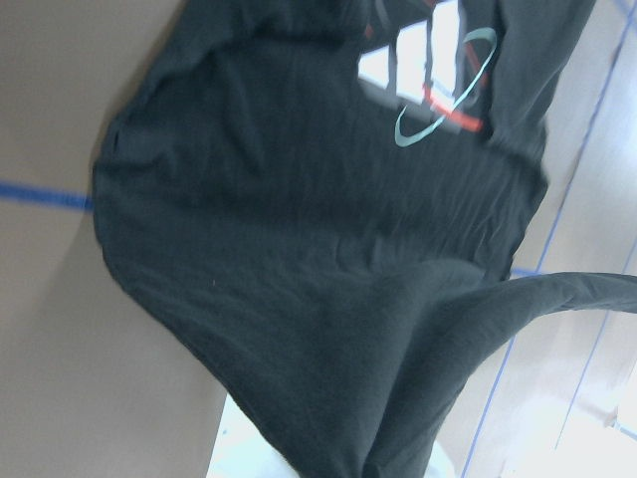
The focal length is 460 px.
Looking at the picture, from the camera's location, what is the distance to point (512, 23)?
50.6 centimetres

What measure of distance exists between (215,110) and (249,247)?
113 millimetres

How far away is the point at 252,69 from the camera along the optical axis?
1.121ft

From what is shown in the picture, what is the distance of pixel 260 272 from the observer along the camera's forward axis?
1.271 ft

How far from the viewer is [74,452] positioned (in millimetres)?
346

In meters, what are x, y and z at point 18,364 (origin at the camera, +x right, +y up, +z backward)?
(-0.199, -0.082, -0.305)

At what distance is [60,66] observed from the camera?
0.888 ft

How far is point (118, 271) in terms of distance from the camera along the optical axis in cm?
32.4

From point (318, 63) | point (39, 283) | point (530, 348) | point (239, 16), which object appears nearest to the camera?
point (39, 283)

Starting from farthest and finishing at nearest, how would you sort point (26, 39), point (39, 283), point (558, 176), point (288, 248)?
point (558, 176) → point (288, 248) → point (39, 283) → point (26, 39)

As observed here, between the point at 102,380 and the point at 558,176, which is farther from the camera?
the point at 558,176

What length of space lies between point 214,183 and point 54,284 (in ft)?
0.419

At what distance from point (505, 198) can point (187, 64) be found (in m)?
0.444

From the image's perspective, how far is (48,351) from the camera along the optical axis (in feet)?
1.031

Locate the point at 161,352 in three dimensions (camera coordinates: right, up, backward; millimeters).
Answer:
(-124, -87, -367)

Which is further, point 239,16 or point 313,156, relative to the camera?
point 313,156

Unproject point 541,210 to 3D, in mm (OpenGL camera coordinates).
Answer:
(328, 46, -682)

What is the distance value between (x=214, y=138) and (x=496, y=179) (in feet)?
1.255

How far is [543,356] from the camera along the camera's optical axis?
33.48 inches

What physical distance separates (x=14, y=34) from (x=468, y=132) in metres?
0.427

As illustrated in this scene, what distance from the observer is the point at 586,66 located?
0.641 meters

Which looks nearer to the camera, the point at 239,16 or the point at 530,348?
the point at 239,16

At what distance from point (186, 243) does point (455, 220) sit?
0.332 metres
